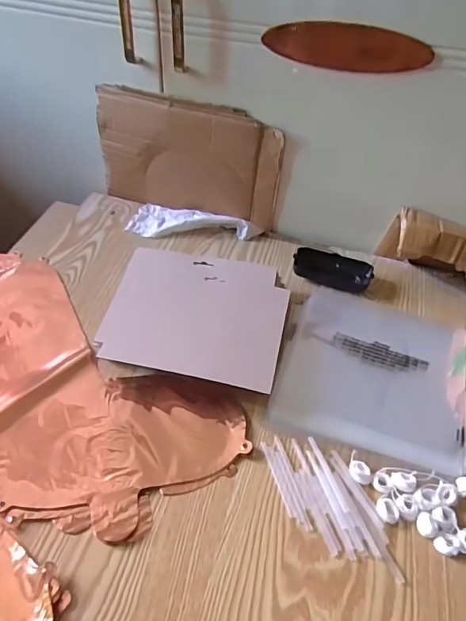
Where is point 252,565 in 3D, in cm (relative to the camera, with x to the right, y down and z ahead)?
(1.7, 22.4, 40.6)

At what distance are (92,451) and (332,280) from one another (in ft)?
1.288

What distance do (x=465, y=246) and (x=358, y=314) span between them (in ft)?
0.581

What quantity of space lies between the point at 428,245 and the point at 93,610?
22.38 inches

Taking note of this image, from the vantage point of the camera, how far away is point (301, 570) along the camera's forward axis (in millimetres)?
403

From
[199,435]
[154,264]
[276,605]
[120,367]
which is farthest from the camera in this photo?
[154,264]

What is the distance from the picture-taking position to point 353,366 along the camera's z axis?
55.9 centimetres

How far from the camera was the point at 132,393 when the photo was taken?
0.519m

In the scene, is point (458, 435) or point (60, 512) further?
point (458, 435)

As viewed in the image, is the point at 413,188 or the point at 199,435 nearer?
the point at 199,435

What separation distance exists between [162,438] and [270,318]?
0.637 ft

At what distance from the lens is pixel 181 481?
45.3cm

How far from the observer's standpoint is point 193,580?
0.394 m

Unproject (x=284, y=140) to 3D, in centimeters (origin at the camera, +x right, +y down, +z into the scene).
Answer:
(7.2, -23.7, 64.5)

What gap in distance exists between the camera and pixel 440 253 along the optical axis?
0.638 meters

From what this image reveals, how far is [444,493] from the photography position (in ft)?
1.475

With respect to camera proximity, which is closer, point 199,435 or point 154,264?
point 199,435

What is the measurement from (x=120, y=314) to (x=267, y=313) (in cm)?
17.9

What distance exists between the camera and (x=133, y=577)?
0.395 m

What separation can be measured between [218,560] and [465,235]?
537mm

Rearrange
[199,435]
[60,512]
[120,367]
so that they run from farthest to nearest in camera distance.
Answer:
[120,367]
[199,435]
[60,512]

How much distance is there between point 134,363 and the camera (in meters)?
0.534

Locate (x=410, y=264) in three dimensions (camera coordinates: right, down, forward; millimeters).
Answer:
(273, -70, 708)
